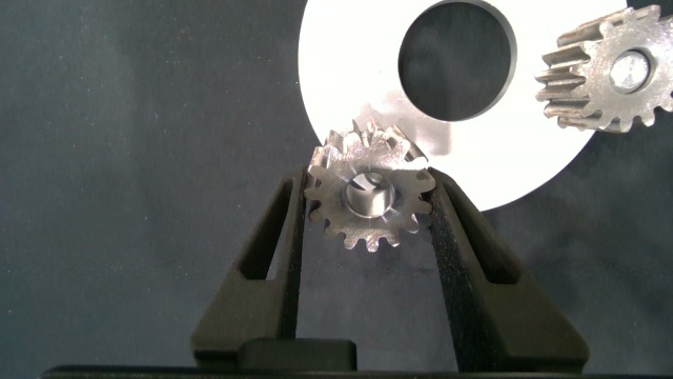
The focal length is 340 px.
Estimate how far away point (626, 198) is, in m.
0.166
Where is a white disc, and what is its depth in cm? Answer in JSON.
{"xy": [503, 151], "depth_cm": 15.6}
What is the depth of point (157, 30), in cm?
15.8
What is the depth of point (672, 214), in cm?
16.7
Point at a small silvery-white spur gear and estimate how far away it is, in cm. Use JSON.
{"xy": [370, 174], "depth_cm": 11.2}
